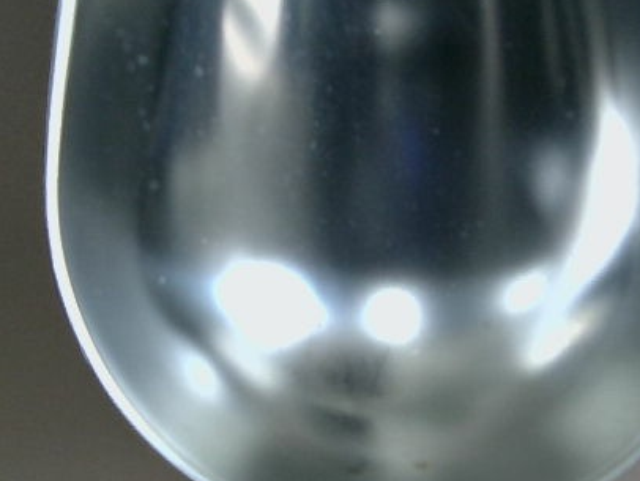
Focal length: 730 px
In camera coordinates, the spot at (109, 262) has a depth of 12.8 centimeters.
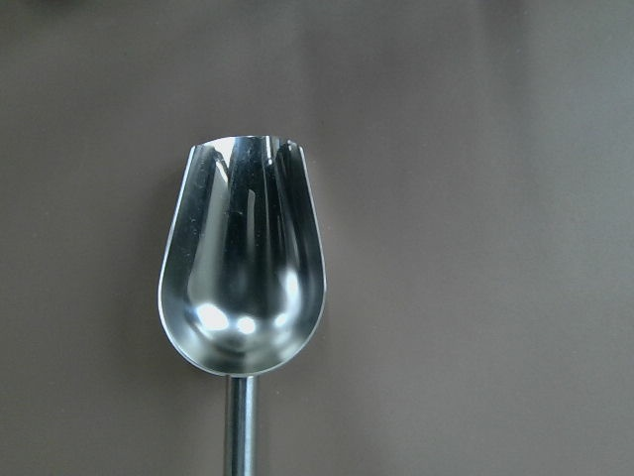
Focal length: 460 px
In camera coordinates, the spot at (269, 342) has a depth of 26.3 centimeters.
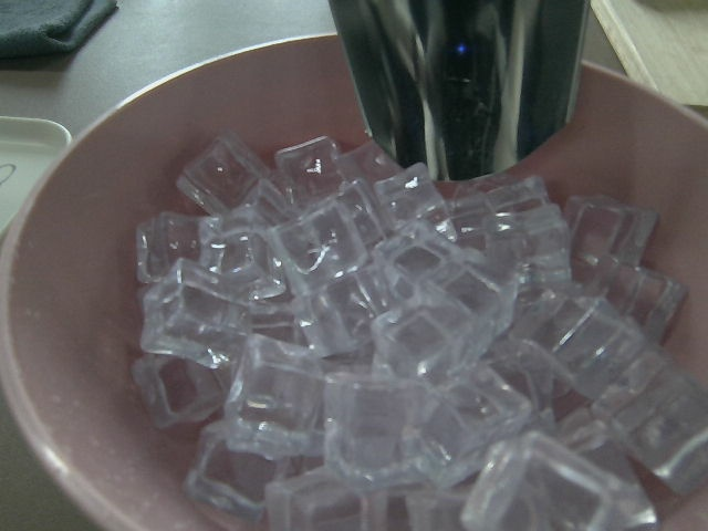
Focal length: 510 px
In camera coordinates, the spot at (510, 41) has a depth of 15.5 centimeters.
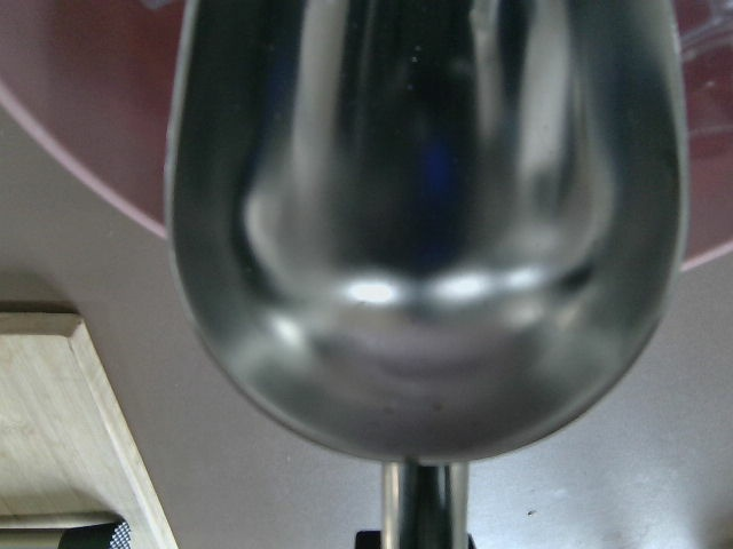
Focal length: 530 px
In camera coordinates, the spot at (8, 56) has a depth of 10.0 centimeters.
